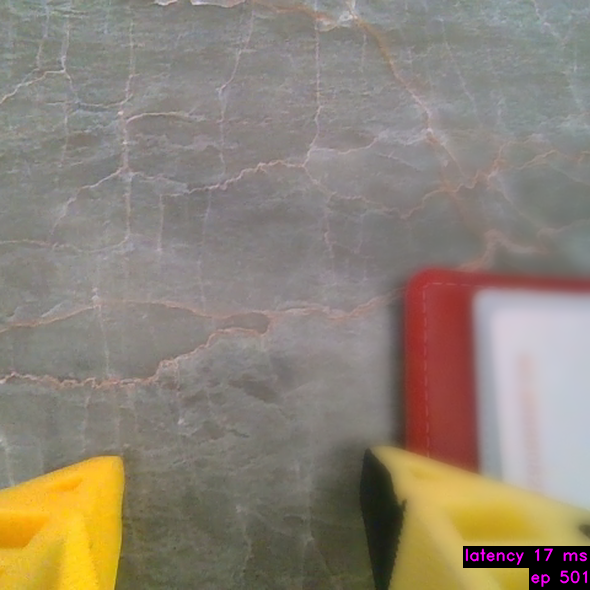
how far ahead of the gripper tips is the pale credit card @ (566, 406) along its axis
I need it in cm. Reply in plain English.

Still 0.6cm.

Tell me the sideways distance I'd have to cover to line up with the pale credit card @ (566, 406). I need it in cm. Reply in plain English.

That's 6.2cm to the right.

